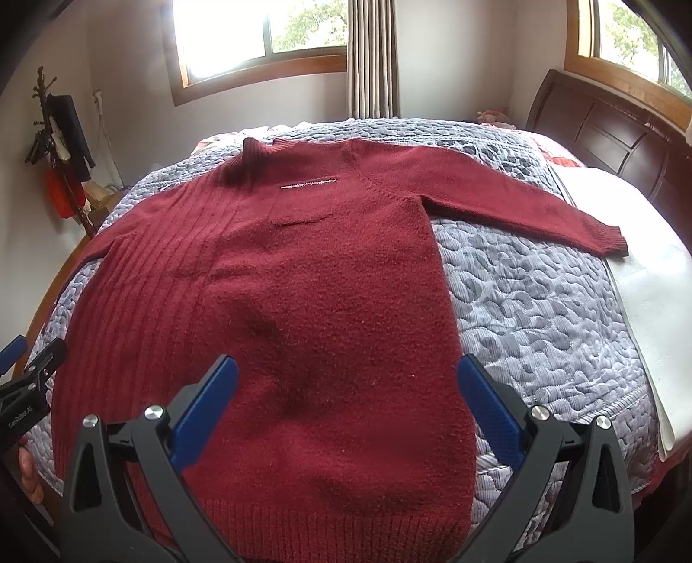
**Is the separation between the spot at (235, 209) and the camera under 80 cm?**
Yes

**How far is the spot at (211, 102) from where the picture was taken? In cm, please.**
Estimated at 163.8 cm.

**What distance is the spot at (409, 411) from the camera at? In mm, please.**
I'd estimate 181 mm.

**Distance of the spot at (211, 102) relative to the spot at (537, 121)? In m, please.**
It's about 2.500 m.

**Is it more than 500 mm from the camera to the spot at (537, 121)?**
Yes

